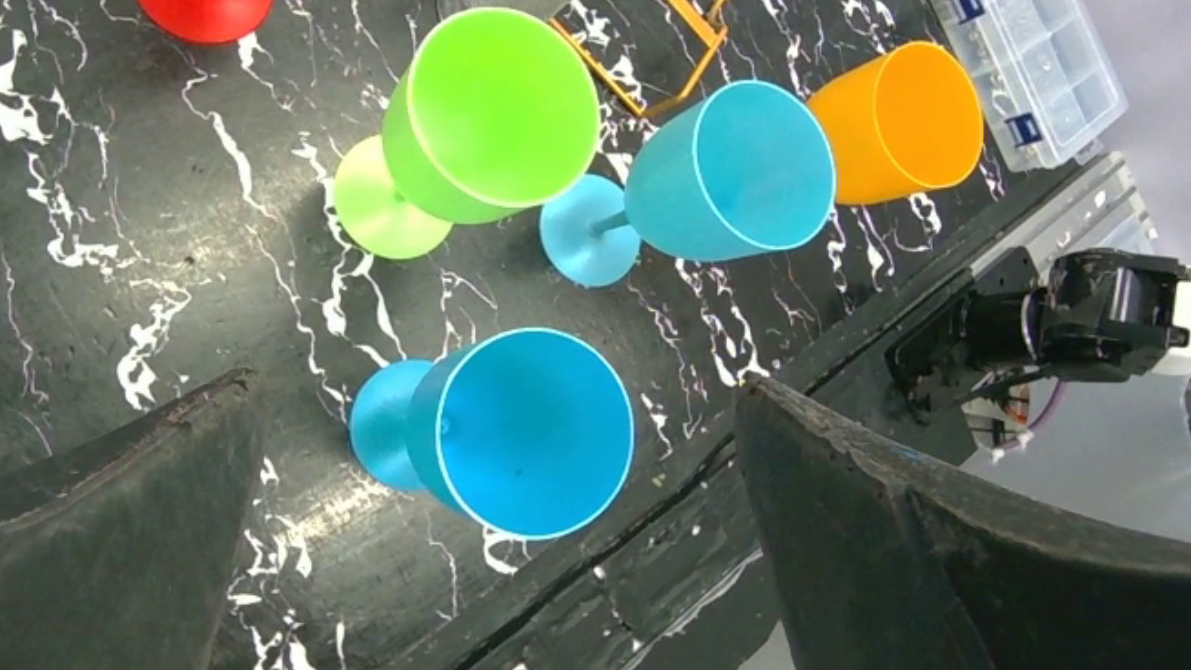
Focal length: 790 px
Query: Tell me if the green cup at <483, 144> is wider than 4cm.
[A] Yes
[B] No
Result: [A]
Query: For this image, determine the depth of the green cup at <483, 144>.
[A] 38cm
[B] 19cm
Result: [A]
